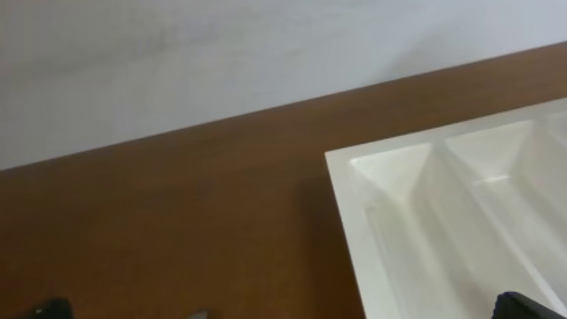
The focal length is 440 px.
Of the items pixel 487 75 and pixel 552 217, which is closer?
pixel 552 217

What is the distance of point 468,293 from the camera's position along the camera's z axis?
0.954 feet

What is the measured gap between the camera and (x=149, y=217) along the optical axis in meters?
0.456

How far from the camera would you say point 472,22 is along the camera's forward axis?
22.56 inches

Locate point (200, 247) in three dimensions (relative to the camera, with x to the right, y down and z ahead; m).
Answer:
(-0.075, 0.079, 0.395)

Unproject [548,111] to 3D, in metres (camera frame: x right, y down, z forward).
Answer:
(0.220, -0.039, 0.361)

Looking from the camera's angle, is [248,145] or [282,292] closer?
[282,292]

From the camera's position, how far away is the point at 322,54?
1.934 feet

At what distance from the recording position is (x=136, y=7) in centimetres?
55.2

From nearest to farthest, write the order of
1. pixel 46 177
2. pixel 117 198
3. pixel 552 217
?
pixel 552 217, pixel 117 198, pixel 46 177

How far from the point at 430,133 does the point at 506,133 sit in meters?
0.061

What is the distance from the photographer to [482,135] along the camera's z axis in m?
0.362

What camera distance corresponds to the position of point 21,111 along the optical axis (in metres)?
0.607

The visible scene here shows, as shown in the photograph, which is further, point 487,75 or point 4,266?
point 487,75

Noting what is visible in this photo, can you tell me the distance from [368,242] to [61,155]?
521 millimetres

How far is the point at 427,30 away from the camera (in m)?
0.577

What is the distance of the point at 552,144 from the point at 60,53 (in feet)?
1.859

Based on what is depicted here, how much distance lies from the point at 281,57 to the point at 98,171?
285mm

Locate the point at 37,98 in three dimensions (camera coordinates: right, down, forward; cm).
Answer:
(-33.5, -8.3, 59.9)

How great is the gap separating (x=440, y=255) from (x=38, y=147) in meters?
0.567

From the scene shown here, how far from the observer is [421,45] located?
586 millimetres

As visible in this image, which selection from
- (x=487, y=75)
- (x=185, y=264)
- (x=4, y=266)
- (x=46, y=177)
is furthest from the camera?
(x=46, y=177)

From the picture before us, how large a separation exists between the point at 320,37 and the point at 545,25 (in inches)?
11.70
